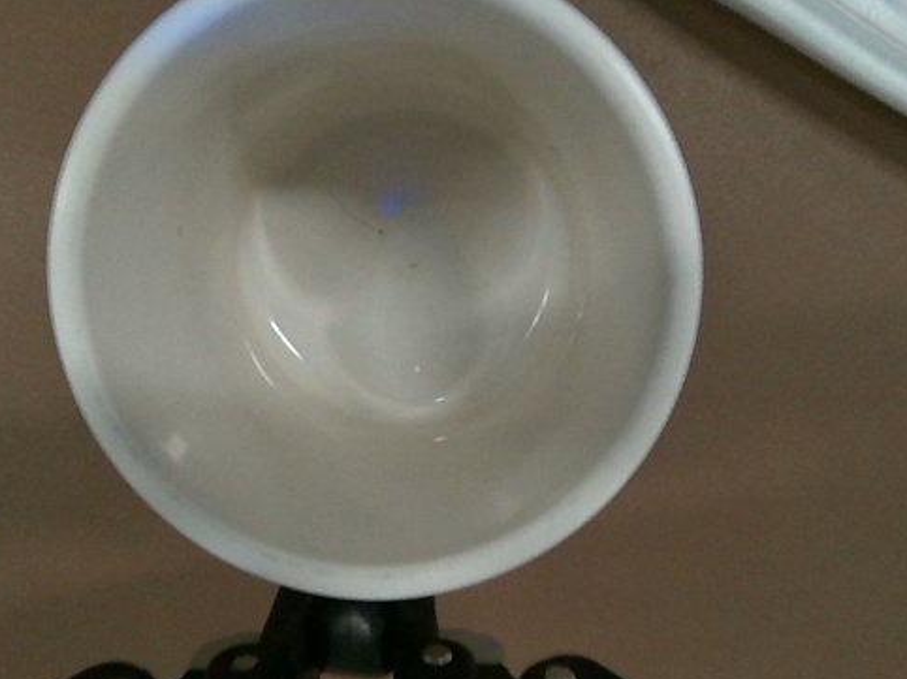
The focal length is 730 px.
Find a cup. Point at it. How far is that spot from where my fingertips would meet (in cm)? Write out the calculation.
Where the fingertips would meet: pixel (359, 597), depth ≈ 16.4 cm
Cup: pixel (375, 245), depth ≈ 17.3 cm
Ahead = object depth - fingertip depth = 17.3 - 16.4 = 0.9 cm
Right of the fingertips ≈ 0.3 cm
Down from the fingertips ≈ -8.0 cm
Straight-line distance = √(ahead² + right² + down²) = √(0.9² + 0.3² + (-8.0)²) = 8.1 cm
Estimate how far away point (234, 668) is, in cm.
11.4
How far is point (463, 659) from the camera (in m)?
0.12
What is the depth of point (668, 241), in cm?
11.5
